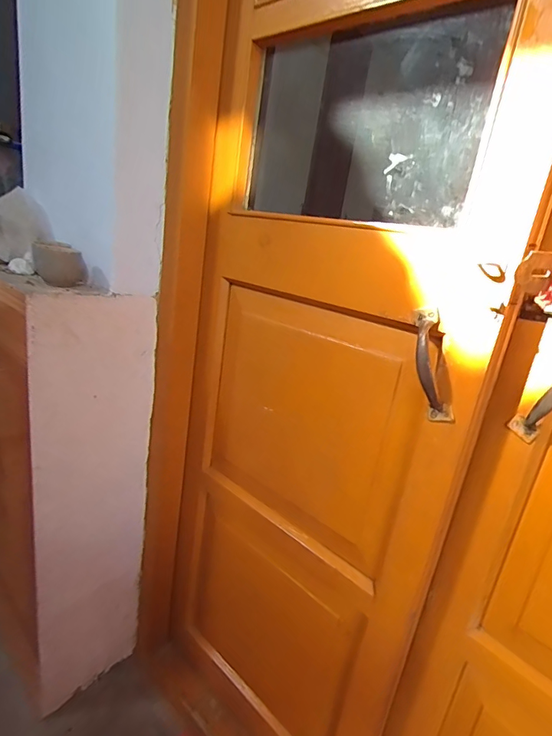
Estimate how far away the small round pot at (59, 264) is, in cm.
70.6
